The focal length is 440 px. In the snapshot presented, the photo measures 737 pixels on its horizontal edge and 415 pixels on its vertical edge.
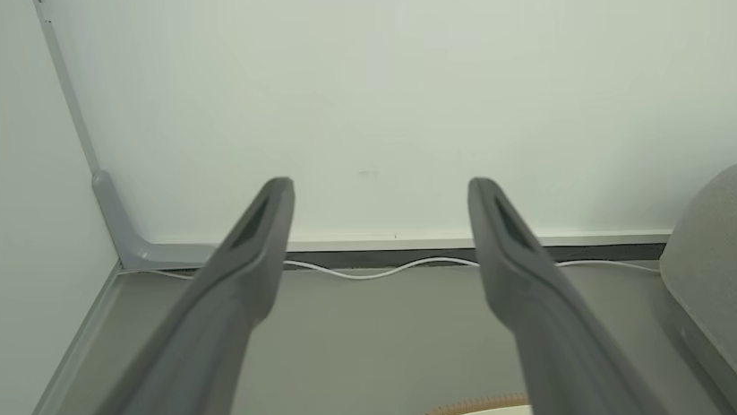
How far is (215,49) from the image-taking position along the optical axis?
53.1cm

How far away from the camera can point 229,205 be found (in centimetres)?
67.2

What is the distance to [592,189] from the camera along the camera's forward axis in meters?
0.711

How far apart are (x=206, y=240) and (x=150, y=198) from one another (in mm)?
108

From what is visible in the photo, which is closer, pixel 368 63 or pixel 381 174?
pixel 368 63

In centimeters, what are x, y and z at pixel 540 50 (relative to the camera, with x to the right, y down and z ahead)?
(23.0, -21.0, 56.7)

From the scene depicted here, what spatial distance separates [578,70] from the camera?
588 mm

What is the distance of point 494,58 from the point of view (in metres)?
0.570

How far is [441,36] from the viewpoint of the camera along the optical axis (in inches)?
21.51

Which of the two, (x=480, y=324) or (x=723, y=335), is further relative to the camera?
(x=480, y=324)

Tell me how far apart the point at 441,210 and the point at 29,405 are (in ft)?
1.897

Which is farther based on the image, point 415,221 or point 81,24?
point 415,221

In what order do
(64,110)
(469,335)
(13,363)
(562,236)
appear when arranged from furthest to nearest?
(562,236) → (469,335) → (64,110) → (13,363)

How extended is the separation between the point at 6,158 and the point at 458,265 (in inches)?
25.33

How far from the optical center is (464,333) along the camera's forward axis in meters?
0.660

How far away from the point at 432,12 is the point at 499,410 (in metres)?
0.450

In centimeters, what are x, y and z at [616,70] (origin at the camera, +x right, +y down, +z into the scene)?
(34.6, -19.1, 59.0)

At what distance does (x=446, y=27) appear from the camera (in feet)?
1.771

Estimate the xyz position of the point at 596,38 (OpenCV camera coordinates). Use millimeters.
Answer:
(305, -226, 562)

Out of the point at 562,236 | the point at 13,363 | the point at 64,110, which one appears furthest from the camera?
the point at 562,236

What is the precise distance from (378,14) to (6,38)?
1.327 feet

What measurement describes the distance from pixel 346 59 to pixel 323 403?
0.440 m

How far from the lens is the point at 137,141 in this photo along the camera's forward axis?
59.2cm
